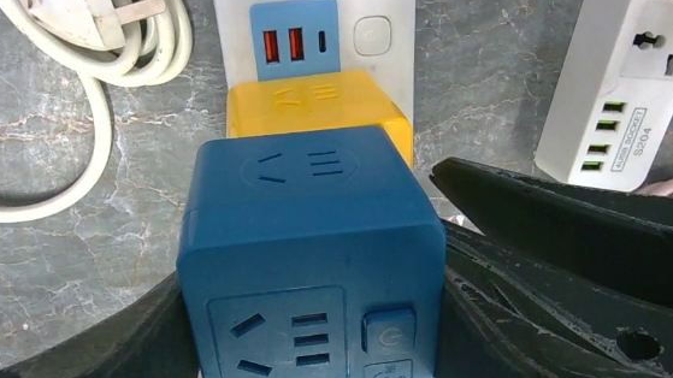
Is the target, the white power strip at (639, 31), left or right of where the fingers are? Confirmed: right.
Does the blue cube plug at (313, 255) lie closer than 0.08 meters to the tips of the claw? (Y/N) Y
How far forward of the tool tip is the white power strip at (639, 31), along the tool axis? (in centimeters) The white power strip at (639, 31): 12.8 centimeters.
